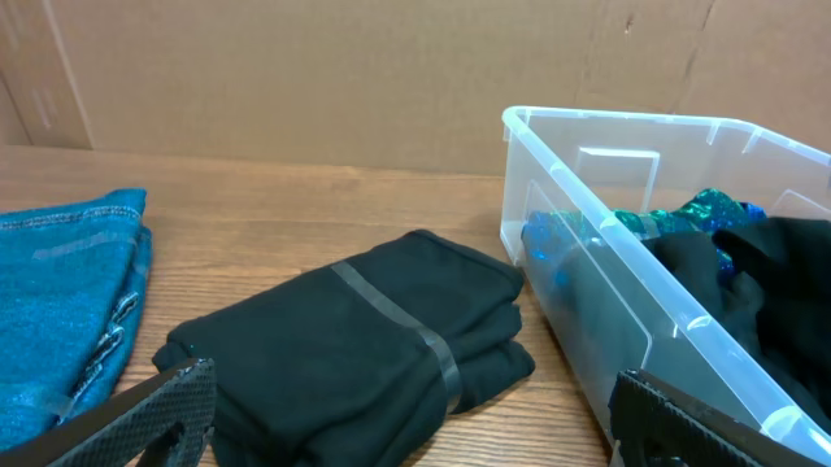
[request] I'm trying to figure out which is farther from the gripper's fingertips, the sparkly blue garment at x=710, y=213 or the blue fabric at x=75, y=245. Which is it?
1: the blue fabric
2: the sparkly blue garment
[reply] 2
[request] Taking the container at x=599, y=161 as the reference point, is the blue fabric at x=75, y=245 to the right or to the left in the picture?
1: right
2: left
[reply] 2
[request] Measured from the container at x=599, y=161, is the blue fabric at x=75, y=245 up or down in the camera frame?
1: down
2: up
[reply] 1
